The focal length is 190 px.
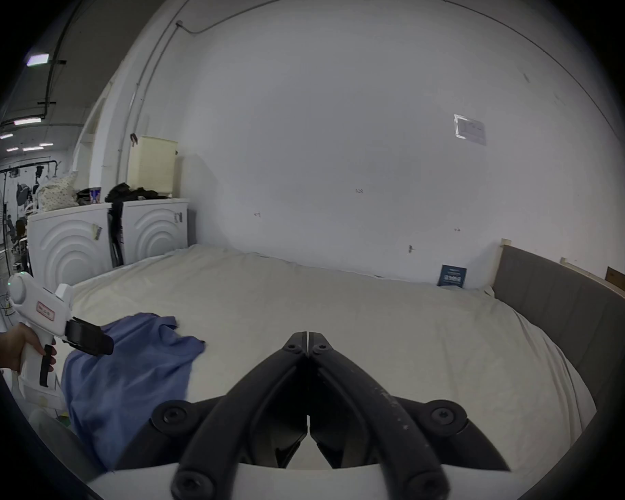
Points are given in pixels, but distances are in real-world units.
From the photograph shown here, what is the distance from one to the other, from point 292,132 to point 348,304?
1054mm

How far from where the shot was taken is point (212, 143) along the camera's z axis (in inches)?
50.10

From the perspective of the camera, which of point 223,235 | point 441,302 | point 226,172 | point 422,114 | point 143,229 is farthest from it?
point 223,235

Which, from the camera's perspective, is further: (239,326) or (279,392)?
(239,326)

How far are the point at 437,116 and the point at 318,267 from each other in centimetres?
120.4

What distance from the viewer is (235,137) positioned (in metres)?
1.205

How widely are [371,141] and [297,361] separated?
116.8cm

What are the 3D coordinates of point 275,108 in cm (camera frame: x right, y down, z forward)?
(-25.1, -95.7, 108.0)

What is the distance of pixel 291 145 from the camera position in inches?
43.50

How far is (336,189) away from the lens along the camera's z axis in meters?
1.084

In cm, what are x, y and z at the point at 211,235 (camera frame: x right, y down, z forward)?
(-80.6, -11.9, 141.7)

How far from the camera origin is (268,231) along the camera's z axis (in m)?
1.257

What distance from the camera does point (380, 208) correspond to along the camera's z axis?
3.386 ft

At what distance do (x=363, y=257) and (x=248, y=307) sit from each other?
2.414 ft

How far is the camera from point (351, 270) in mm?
1142

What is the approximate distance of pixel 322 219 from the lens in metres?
1.140

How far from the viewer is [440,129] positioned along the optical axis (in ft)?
2.719

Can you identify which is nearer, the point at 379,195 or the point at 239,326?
the point at 239,326

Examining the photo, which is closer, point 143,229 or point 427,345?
point 427,345

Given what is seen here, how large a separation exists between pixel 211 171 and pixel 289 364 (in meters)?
1.614

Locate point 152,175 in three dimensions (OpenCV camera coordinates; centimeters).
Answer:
(-122.6, -57.0, 108.3)

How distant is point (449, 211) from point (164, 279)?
4.858ft

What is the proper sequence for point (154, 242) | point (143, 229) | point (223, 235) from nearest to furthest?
point (143, 229)
point (154, 242)
point (223, 235)
